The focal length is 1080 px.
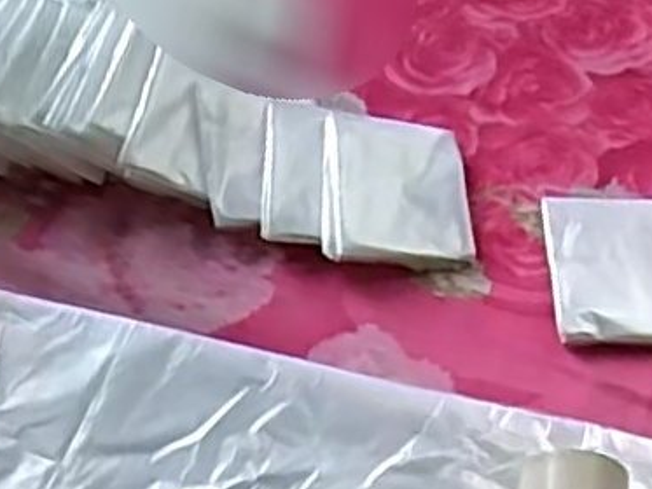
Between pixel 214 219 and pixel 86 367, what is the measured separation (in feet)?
0.300

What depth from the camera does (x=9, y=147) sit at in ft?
1.685

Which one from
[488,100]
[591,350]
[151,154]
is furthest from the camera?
[488,100]

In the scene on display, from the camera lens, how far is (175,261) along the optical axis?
1.602ft

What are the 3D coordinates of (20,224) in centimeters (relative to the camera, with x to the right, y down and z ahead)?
(-13.9, -0.9, 50.8)

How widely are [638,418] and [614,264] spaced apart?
0.077m

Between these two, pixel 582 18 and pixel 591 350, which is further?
pixel 582 18

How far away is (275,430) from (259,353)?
3.7 cm

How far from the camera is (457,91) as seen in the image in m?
0.559

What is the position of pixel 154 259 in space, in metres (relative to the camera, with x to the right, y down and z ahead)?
(-0.076, 0.007, 0.489)

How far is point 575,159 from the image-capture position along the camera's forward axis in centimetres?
52.6

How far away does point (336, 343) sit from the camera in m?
0.459

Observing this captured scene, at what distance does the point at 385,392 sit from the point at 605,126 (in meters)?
0.200

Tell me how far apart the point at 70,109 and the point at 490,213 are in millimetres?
199

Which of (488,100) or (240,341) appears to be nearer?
(240,341)

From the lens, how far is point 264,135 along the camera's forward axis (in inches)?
20.40

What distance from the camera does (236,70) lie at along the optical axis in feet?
1.787

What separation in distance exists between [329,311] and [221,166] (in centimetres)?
8.8

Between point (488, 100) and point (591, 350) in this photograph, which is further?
point (488, 100)

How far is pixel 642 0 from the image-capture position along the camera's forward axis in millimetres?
606

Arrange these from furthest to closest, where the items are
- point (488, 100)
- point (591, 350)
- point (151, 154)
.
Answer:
point (488, 100) → point (151, 154) → point (591, 350)

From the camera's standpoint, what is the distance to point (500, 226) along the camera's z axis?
500 mm

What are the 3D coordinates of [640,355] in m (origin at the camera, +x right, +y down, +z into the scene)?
(0.135, 0.047, 0.449)
